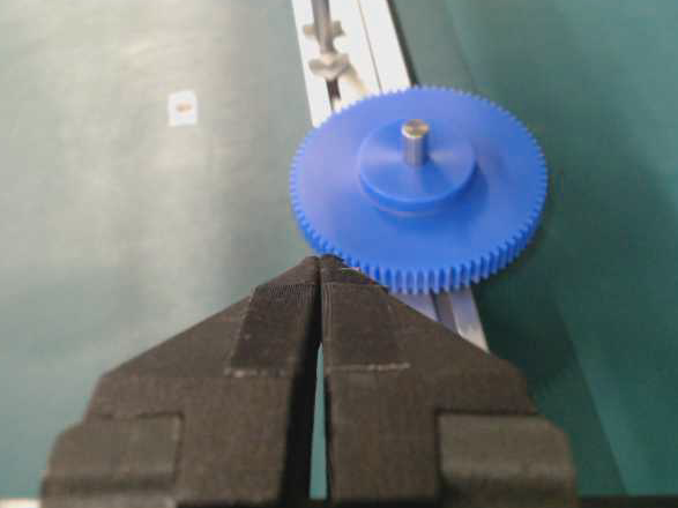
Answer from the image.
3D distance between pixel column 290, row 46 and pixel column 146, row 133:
114 millimeters
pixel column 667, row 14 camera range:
485 millimeters
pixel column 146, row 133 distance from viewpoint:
465 millimeters
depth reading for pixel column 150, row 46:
517 millimeters
